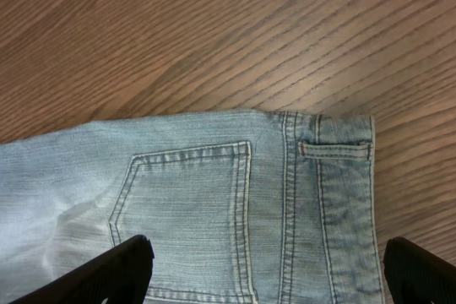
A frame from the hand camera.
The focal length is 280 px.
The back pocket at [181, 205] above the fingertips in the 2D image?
yes

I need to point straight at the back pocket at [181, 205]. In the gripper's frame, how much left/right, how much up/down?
left 7.8 cm; down 7.4 cm

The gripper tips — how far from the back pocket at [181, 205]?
16.7 cm

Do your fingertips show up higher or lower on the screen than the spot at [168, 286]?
higher

